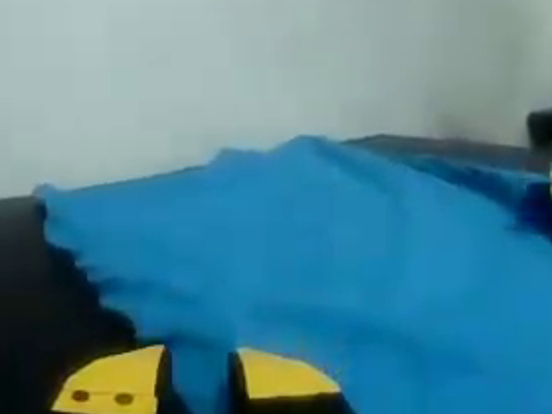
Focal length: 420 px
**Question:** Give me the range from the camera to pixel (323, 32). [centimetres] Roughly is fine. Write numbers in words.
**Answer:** Seventy-one centimetres.

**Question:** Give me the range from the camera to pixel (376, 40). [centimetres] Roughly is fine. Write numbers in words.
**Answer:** Seventy-eight centimetres.

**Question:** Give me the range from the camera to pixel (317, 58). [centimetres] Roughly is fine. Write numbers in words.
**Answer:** Seventy-two centimetres.

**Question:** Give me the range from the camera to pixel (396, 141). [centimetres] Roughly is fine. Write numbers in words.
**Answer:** Seventy-two centimetres.

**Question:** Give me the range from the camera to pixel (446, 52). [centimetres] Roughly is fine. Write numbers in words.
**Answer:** Ninety centimetres.

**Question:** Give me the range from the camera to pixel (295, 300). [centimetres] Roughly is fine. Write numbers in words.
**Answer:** Twenty-one centimetres.

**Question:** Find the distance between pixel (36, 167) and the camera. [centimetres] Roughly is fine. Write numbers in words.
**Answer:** Fifty-two centimetres.

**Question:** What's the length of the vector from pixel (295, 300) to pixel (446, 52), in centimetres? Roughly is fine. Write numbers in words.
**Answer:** Ninety centimetres.

